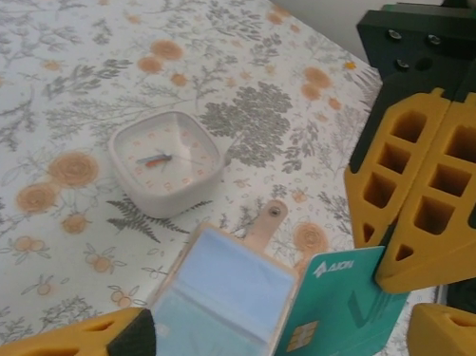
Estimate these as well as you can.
Which one, the white clock located at [165, 161] or the teal credit card located at [338, 337], is not the leftmost of the two?
[A] the white clock
[B] the teal credit card
Answer:
[B]
If you faced the camera, which of your ears, right or left, would be nearer to the white clock located at [165, 161]?
[A] left
[B] right
Answer:
[B]
If the gripper ignored the item closer to the image's bottom edge, which of the teal credit card located at [338, 337] or the white clock located at [165, 161] would it pick?
[A] the white clock
[B] the teal credit card
Answer:
[A]
If the camera may only move in a straight line, which of the white clock located at [165, 161] or the teal credit card located at [338, 337] is the shorter trip to bump?
[A] the teal credit card
[B] the white clock
Answer:
[A]
Would an on-camera flash light the white clock located at [165, 161] less strongly than the teal credit card located at [338, 337]?
[A] no
[B] yes
Answer:
[B]
